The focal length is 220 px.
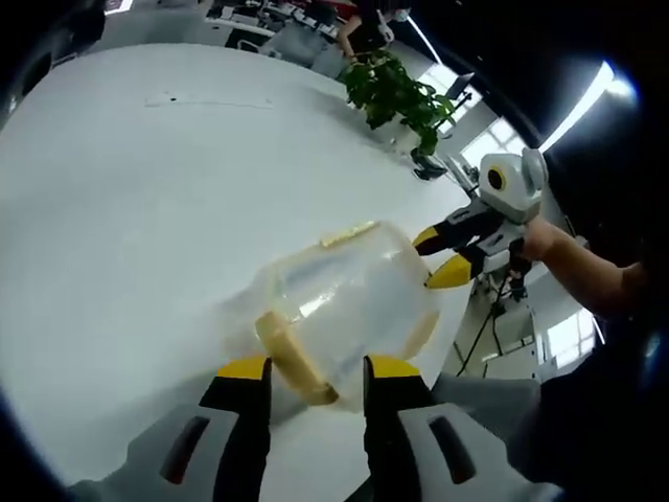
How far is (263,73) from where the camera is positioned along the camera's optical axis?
0.476 metres

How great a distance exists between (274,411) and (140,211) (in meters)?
0.211

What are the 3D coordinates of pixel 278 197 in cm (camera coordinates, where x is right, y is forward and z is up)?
(-6.1, 25.8, 6.9)

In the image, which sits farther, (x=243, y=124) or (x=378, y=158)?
(x=378, y=158)

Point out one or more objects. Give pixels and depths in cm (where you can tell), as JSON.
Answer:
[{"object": "white counter", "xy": [136, 209]}, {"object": "yellow latch", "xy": [293, 361], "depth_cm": 11.3}, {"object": "potted plant", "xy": [392, 89], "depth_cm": 46.3}, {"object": "clear plastic food container", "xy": [345, 314]}]

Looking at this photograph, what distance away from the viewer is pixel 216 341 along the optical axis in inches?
5.74

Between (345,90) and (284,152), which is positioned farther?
(345,90)

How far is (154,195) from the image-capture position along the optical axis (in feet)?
0.537

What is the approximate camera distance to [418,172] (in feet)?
2.207

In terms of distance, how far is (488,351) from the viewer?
2.169 m

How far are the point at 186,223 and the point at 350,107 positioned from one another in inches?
29.93

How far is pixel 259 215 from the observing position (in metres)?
0.229

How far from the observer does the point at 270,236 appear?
0.223m

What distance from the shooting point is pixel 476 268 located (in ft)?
0.607

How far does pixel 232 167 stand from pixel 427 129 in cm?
57.7

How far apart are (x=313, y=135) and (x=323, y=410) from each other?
1.442ft

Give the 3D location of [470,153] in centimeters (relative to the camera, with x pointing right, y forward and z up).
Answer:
(333.7, 402.7, 237.2)

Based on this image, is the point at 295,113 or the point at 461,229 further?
the point at 295,113
